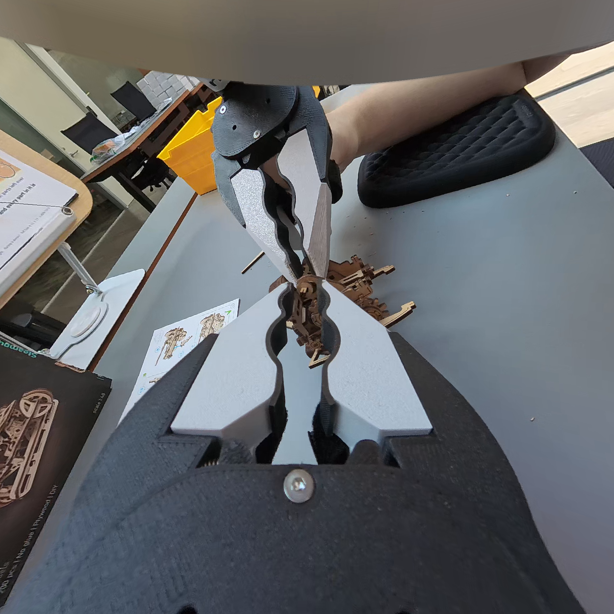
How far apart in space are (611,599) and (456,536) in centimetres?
13.7

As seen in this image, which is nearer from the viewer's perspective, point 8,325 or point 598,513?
point 598,513

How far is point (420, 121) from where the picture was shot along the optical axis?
28.0cm

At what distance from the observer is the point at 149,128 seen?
1.965 meters

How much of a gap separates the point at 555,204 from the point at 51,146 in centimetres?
544.5

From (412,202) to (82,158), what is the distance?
522.7cm

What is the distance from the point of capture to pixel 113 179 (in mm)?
4102

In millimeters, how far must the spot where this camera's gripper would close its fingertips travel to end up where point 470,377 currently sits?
122

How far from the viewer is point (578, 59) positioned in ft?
4.848

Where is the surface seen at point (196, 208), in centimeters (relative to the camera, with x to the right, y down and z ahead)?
(-23.7, -21.2, 55.3)

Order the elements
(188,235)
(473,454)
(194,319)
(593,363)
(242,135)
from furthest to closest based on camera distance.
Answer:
(188,235)
(194,319)
(242,135)
(593,363)
(473,454)

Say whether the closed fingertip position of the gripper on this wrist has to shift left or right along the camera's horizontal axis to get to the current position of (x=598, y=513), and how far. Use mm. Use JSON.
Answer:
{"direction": "right", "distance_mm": 131}

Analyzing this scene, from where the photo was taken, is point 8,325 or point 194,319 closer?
point 194,319

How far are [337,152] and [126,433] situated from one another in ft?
0.784

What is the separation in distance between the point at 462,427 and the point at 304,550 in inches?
1.81

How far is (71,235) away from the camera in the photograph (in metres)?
4.350

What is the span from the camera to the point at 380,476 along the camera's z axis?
51 millimetres

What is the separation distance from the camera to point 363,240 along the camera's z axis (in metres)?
0.278

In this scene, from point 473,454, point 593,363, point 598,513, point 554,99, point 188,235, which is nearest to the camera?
point 473,454

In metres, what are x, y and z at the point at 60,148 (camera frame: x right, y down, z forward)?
(-3.385, -2.180, 3.544)

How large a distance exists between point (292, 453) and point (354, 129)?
0.945ft

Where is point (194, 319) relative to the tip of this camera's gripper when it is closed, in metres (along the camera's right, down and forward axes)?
(-0.144, 0.031, 0.177)

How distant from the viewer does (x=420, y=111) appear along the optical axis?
273 millimetres

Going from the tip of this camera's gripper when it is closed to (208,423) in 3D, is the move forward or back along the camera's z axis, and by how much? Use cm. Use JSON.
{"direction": "back", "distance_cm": 8.7}

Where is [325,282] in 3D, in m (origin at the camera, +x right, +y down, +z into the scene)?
(0.009, -0.012, 0.129)

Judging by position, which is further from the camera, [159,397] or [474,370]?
[474,370]

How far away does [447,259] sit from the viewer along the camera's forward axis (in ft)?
0.723
